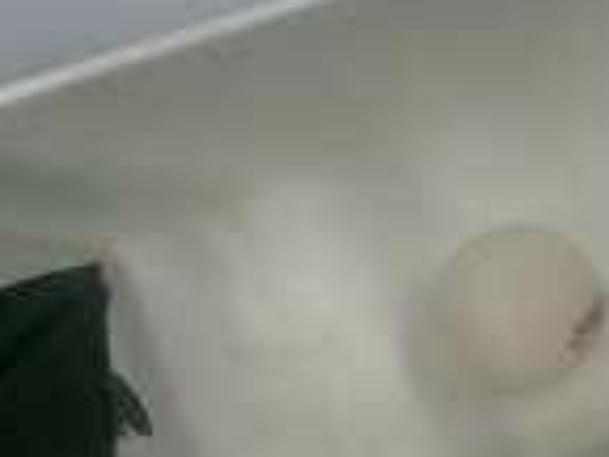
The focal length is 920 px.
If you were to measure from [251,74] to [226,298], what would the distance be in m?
0.080

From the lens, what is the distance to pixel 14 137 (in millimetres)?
172

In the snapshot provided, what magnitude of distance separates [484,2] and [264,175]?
7.5cm

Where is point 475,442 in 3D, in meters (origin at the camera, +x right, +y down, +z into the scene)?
(0.044, 0.055, 0.230)

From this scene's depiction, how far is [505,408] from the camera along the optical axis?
0.233 m

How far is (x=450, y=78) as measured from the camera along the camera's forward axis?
0.733ft

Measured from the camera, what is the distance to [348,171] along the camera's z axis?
247 mm

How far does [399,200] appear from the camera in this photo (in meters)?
0.246

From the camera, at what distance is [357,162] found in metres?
0.247

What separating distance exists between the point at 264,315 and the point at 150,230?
1.43 inches

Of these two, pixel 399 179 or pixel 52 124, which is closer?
pixel 52 124

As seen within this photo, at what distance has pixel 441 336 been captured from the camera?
9.41 inches

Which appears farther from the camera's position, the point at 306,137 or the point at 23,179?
the point at 306,137

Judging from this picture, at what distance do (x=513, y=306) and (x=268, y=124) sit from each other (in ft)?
0.272

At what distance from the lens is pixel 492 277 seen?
0.791 ft

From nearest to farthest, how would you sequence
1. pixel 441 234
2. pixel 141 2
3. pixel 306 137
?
1. pixel 306 137
2. pixel 441 234
3. pixel 141 2

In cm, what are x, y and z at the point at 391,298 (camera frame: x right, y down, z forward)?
(2.4, 1.9, 24.2)

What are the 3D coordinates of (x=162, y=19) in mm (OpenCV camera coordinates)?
(-40, -60, 273)

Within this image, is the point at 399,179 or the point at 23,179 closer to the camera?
the point at 23,179

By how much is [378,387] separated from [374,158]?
61 mm

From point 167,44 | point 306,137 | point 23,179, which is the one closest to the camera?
point 167,44

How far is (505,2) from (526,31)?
2.4 centimetres

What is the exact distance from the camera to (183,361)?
24.1cm
